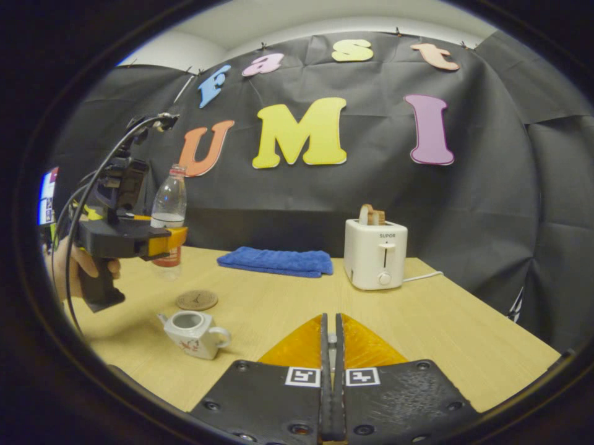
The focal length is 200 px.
> Is the separation between the table seen at (443, 321) and the camera under 5 inches?
No.
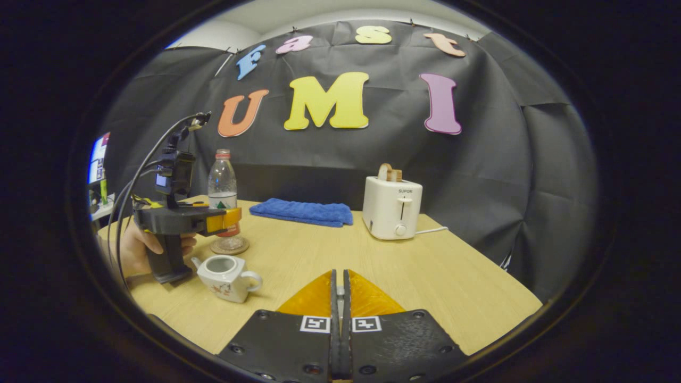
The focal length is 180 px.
> Is the separation between the coaster seen at (230, 246) and the camera under 20 inches?
Yes.
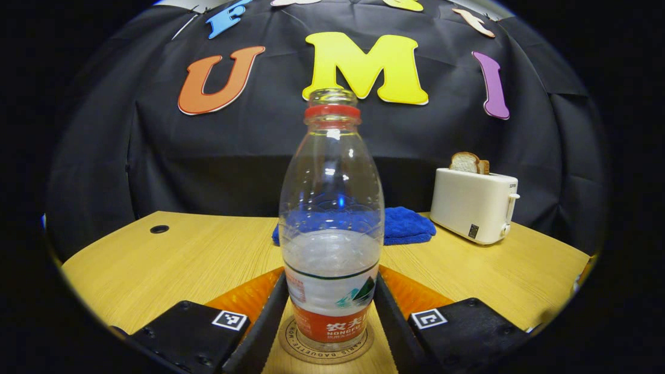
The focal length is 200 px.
> Is the separation between the spot at pixel (282, 55) and the camera under 10 inches?
No.
